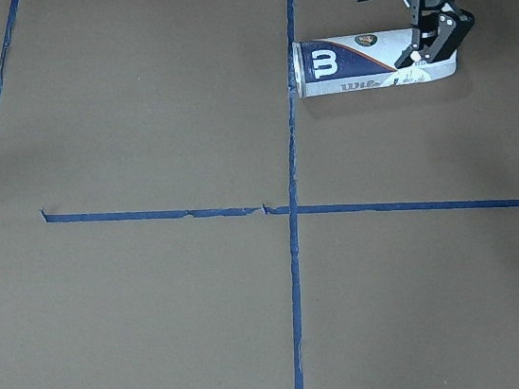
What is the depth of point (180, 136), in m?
0.868
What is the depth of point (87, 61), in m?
0.908
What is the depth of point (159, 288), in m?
0.785
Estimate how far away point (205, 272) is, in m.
0.799
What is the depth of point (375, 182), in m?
0.854
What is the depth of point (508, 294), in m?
0.803
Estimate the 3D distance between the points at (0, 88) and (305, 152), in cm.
42.5
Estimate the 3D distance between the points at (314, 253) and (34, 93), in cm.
43.8
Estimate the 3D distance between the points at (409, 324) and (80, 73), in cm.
54.9
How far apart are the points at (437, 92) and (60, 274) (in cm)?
54.0
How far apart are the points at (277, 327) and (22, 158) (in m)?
0.397
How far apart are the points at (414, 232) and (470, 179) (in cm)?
10.7
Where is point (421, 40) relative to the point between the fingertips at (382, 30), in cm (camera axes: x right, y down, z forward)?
3.4, 1.9, -6.2
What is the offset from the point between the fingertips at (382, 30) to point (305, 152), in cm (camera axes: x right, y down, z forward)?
-9.1, 13.7, 15.7
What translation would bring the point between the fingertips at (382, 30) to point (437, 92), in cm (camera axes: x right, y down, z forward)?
9.1, 5.4, 20.9
